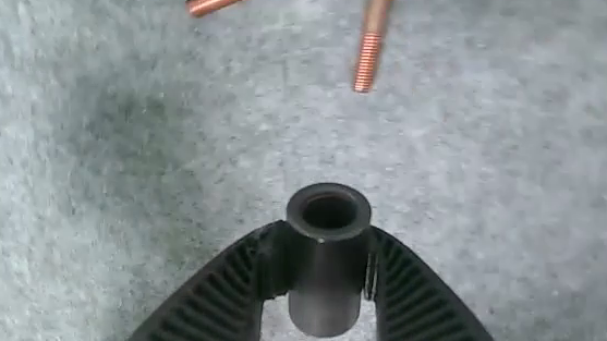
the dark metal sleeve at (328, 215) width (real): 19 mm
